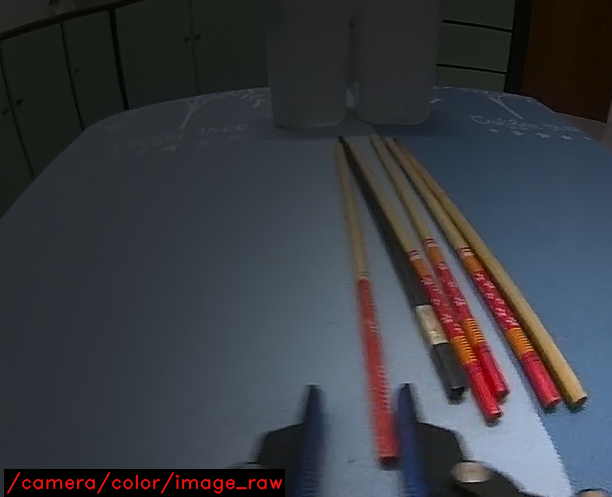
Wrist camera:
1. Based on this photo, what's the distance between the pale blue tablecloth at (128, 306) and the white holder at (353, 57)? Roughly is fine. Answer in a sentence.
Measured in 3D, the distance from the pale blue tablecloth at (128, 306) to the white holder at (353, 57) is 0.26 m.
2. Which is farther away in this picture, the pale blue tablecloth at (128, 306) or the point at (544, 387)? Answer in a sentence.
In this photo, of the pale blue tablecloth at (128, 306) and the point at (544, 387), the more distant one is the pale blue tablecloth at (128, 306).
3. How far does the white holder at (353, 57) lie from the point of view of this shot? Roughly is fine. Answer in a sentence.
Along the camera's viewing axis, the white holder at (353, 57) is 0.31 m out.
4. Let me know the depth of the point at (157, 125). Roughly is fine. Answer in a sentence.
The depth at the point at (157, 125) is 0.39 m.
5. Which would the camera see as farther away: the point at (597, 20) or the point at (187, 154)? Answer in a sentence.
Between the point at (187, 154) and the point at (597, 20), the one that lies farther from the camera is the point at (597, 20).
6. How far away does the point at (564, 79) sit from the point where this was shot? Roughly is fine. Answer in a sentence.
From the look of it, the point at (564, 79) is 2.08 m from the camera.
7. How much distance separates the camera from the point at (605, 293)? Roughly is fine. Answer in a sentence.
Measured from the camera, the point at (605, 293) is 0.16 m away.
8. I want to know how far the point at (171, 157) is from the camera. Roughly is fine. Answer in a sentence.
The camera is separated from the point at (171, 157) by 0.31 m.
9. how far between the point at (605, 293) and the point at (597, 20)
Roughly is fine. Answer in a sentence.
The straight-line distance between the point at (605, 293) and the point at (597, 20) is 2.78 m.
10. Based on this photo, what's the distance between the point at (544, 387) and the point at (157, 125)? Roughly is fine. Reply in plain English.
Straight-line distance, the point at (544, 387) to the point at (157, 125): 0.40 m.
